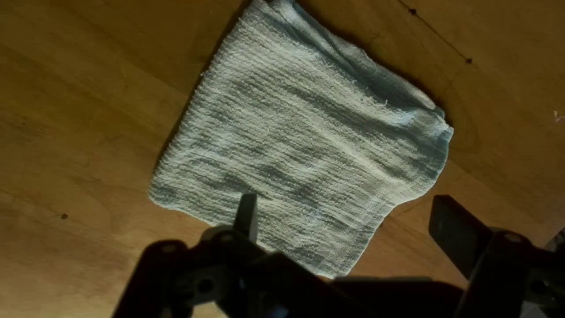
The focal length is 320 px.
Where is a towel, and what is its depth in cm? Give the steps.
Location: (310, 131)
Endpoints: (197, 86), (398, 204)
Span in pixels = sqrt((398 - 197)^2 + (204 - 86)^2) = 233 px
True span: about 21.2 cm
Depth = focal length * true span / span in pixels = 320 * 21.2 / 233 = 29.1 cm
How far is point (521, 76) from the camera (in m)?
0.290
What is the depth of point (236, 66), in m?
0.247
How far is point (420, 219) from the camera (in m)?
0.338
